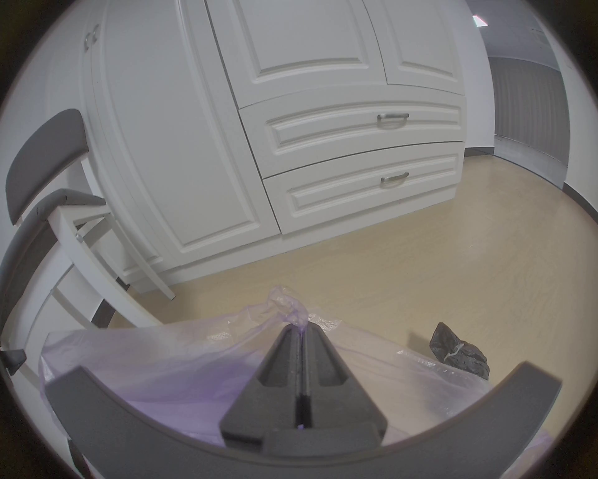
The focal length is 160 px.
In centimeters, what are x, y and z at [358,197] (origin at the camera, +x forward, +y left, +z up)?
(47.8, -18.3, 13.0)

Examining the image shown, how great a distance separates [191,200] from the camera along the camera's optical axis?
1.305 feet

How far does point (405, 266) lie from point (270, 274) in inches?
15.70

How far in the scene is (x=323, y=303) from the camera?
37.5 cm

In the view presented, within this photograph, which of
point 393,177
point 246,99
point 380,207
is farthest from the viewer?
point 380,207

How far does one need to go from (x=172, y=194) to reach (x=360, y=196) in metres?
0.562

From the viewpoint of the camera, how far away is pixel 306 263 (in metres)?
0.503

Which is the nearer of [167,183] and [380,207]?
[167,183]

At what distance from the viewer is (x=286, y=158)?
38.2 centimetres

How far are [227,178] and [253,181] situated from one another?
6.9 cm

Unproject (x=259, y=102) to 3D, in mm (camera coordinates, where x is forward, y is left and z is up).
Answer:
(296, 92, 317)

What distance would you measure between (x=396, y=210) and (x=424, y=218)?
0.121m

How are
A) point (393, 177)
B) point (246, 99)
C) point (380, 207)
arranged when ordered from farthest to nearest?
1. point (380, 207)
2. point (393, 177)
3. point (246, 99)

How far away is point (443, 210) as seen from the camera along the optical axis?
0.517 m

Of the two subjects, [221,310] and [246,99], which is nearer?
[246,99]

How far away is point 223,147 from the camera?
340 mm

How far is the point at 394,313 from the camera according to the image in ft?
0.990

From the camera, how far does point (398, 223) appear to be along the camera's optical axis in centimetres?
53.3

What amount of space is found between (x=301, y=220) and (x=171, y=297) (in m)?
0.575

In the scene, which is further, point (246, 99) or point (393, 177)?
point (393, 177)

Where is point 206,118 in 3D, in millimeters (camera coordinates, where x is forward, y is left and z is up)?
(292, 221, 286)

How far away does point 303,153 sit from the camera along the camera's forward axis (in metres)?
0.381

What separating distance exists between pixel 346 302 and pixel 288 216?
0.287 m
